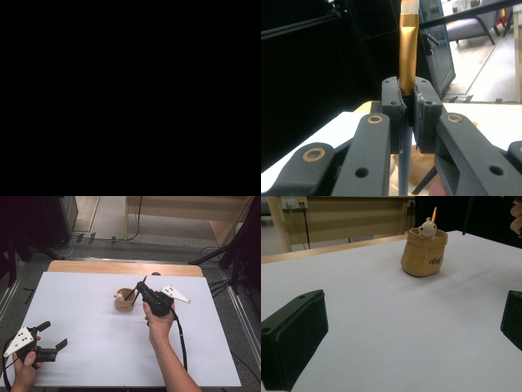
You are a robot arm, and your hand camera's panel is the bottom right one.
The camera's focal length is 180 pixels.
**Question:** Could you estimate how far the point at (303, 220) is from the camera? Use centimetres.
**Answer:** Close to 140.0 centimetres.

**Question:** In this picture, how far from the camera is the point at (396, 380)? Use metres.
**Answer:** About 0.167 metres from the camera.

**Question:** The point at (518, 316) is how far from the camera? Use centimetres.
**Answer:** Somewhere near 8.2 centimetres.

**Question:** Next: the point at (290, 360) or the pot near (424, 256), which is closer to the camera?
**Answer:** The point at (290, 360), it seems.

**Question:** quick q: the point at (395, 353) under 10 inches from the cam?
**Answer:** yes

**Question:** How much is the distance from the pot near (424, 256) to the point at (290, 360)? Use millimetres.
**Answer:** Straight line: 287 millimetres.

